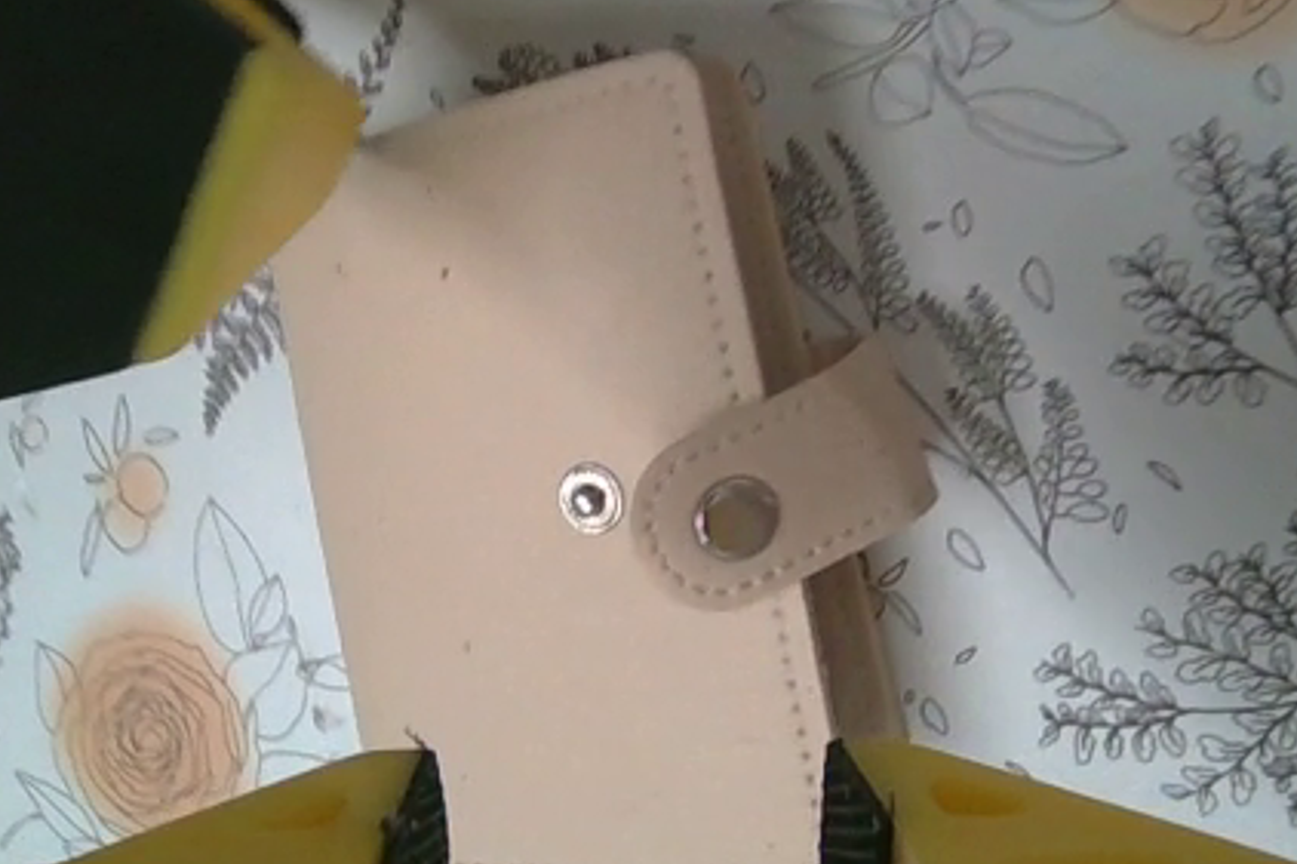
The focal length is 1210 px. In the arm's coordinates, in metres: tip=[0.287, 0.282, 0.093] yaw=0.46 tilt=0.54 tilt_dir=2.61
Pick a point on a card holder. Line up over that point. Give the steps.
Card holder: pixel (600, 490)
Where the gripper would land: (769, 637)
Gap right in the image ~ -0.020 m
Gap up in the image ~ 0.018 m
Image right, in the arm's axes = (cos(yaw), sin(yaw)) = (cos(0.46), sin(0.46)) = (0.896, 0.444)
Image up, in the arm's axes = (-sin(yaw), cos(yaw)) = (-0.444, 0.896)
Move = gap right * image right + gap up * image up = -0.020 * (0.896, 0.444) + 0.018 * (-0.444, 0.896) = (-0.026, 0.007) m
New position = tip + move = (0.287, 0.282) + (-0.026, 0.007) = (0.261, 0.289) m
Distance to move = sqrt((-0.026)**2 + 0.007**2) = 0.027 m
Lined up already (within 0.02 m)? 0.027 >= 0.02, so no
